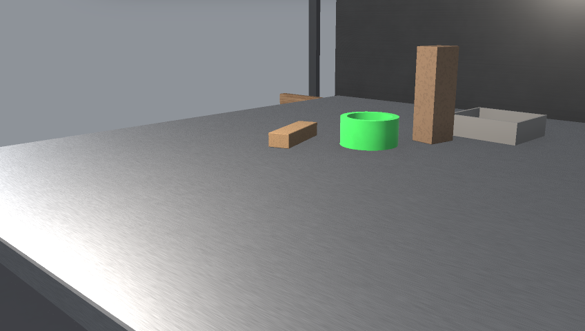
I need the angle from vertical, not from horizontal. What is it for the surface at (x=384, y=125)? 0 deg
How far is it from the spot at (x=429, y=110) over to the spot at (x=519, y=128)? 0.153 metres
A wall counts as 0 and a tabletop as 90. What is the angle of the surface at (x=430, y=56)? 0 deg
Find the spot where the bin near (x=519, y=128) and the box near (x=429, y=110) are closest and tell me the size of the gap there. 0.034 metres
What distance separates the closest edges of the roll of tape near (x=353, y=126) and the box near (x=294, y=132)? 0.060 metres
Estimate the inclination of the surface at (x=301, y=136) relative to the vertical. 0 deg
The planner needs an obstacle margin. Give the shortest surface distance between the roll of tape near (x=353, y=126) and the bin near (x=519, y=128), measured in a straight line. 0.123 metres
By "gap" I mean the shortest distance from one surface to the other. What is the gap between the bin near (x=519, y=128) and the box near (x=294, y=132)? 0.236 metres
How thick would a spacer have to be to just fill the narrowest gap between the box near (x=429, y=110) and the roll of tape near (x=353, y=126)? 0.036 metres
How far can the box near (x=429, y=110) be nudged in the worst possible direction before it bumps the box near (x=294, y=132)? 0.171 metres
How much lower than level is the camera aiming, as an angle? 15 deg
